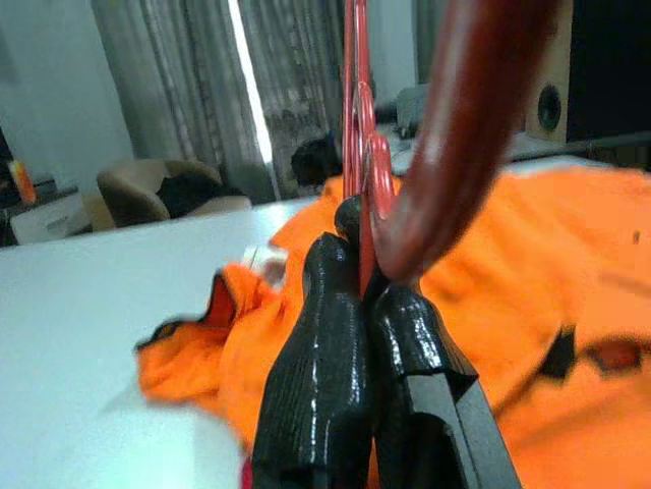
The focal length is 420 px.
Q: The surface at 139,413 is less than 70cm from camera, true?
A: Yes.
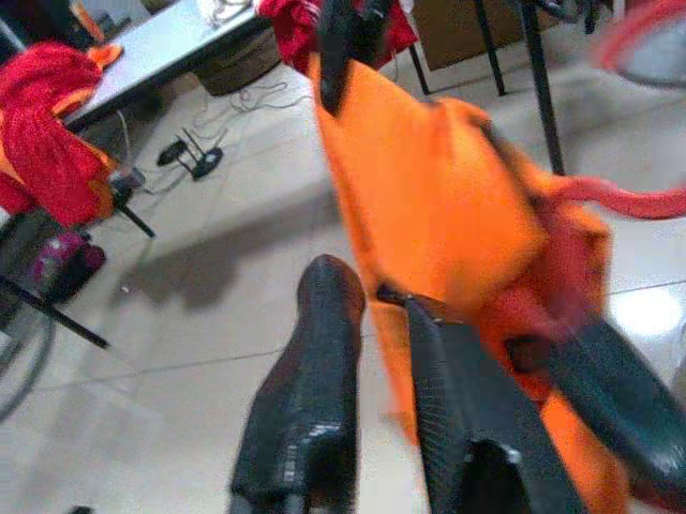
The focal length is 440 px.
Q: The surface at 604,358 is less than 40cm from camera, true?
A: Yes.
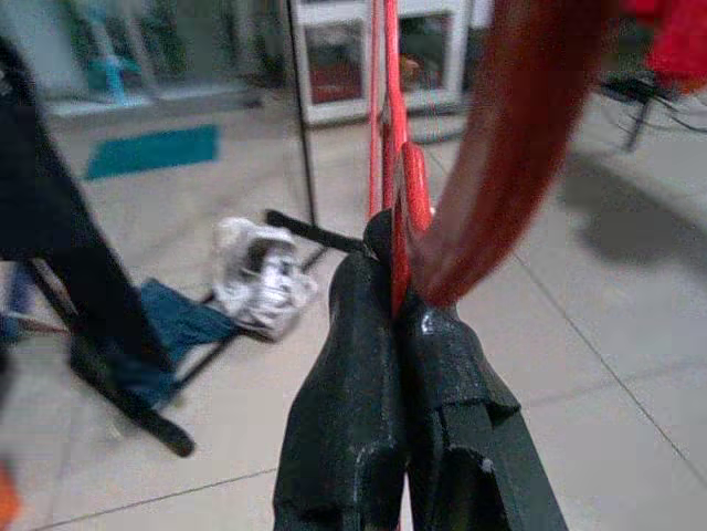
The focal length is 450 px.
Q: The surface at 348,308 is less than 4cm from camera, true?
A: No.
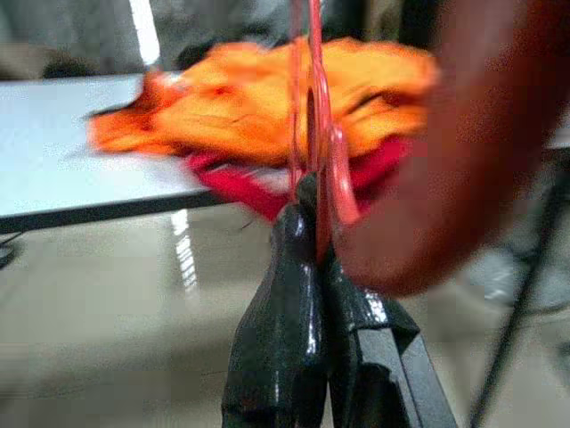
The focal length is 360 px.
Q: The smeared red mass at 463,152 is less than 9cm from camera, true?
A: Yes.
